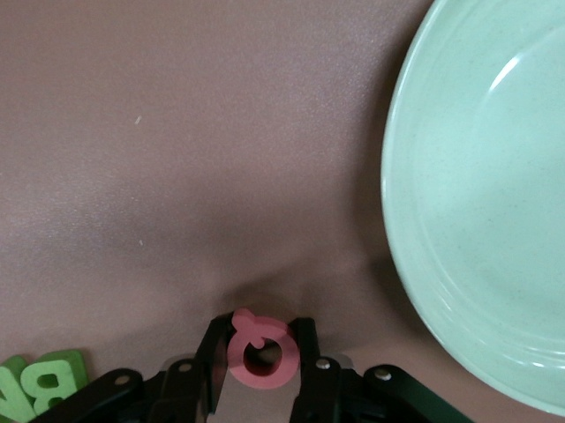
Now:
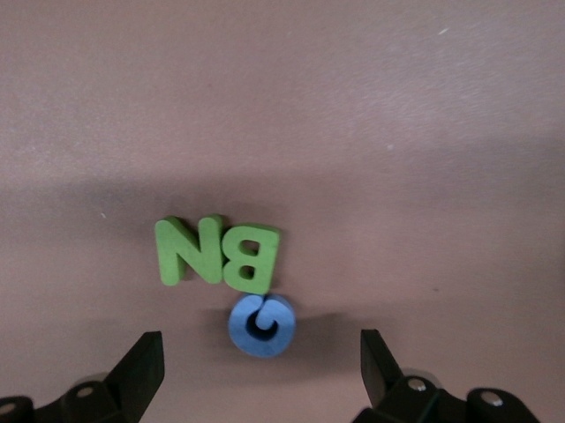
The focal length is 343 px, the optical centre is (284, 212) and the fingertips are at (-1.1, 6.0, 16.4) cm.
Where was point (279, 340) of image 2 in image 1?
out of view
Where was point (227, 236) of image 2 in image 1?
[23, 377]
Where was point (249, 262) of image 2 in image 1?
[54, 394]
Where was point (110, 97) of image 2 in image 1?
out of view
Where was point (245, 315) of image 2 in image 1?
out of view
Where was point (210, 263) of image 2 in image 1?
[19, 406]
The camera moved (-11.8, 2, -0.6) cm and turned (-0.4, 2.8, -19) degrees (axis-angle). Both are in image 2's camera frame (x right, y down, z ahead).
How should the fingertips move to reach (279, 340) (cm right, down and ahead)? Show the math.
Same point in image 1: out of view, so can't triangulate
Estimated depth ≈ 16.1 cm
Right of the camera = (x − centre x) × depth / focal length = (279 − 284) × 16.1 / 343 = -0.2 cm
Down from the camera = (y − centre y) × depth / focal length = (340 − 212) × 16.1 / 343 = 6.0 cm
Offset = (right, down, depth) − fingertips = (-0.2, 6.0, 16.1) − (-1.1, 6.0, 16.4) = (0.9, 0.0, -0.3) cm
Is that point where the fingertips would close? yes
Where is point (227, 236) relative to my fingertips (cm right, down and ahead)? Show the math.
Same point in image 1: (23, 377)
Lens distortion: small
With the camera's turn undone = (23, 377) rotated by (0.4, -2.8, 19) degrees = (-45, 281)
Parallax in x = -45 − 227 = -272 px
Pixels from centre = -45 − 284 = -329 px
Depth = (focal length × move right − pixels from centre × move ahead) / parallax = (343 × (-11.8) − (-329) × (-0.6)) / (-272) = (-4047.4 − 197.4) / (-272) = -4244.8 / (-272) = 15.6 cm
Right of the camera = (x − centre x) × depth / focal length = (227 − 284) × 15.6 / 343 = -2.6 cm
Down from the camera = (y − centre y) × depth / focal length = (236 − 212) × 15.6 / 343 = 1.1 cm
Offset = (right, down, depth) − fingertips = (-2.6, 1.1, 15.6) − (-1.1, 6.0, 16.4) = (-1.5, -4.9, -0.8) cm
Is that point where the fingertips would close? no
